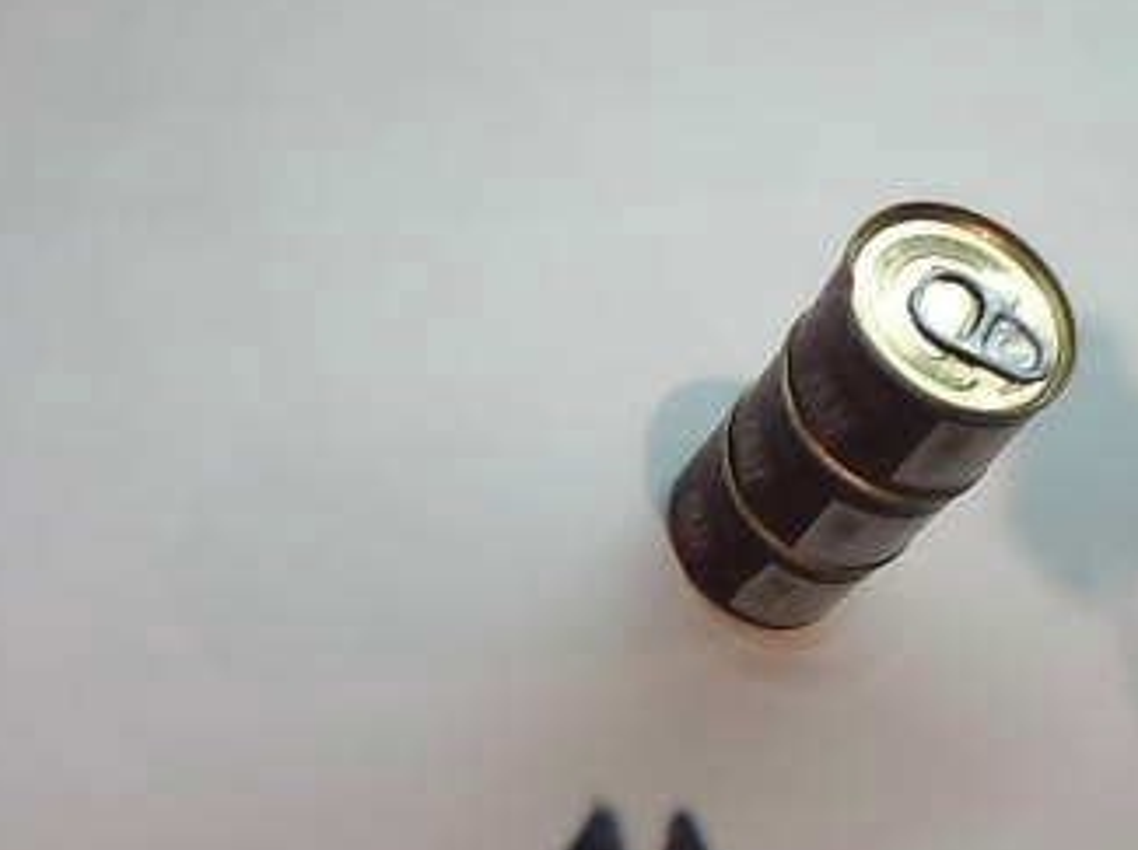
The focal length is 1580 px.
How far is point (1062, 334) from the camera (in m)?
0.337
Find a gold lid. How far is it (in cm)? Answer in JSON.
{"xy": [954, 302], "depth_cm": 33.0}
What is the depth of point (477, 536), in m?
0.369
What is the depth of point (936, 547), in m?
0.428
